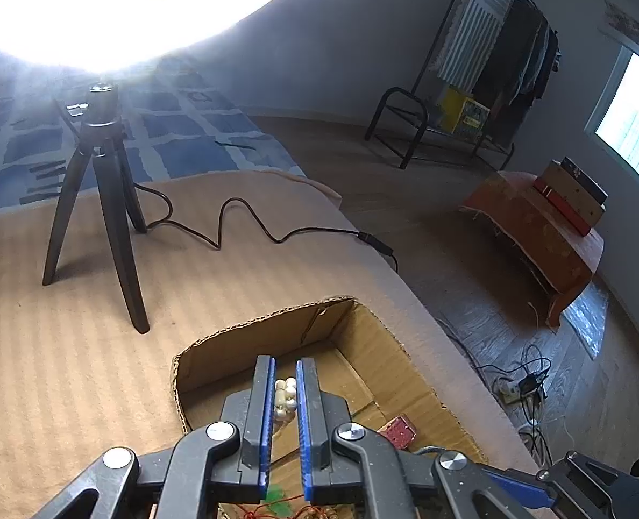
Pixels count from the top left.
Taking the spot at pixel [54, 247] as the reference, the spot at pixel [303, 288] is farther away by 13 centimeters.
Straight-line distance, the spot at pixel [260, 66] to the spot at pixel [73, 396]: 166 centimeters.
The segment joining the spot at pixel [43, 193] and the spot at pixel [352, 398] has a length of 47 centimeters.
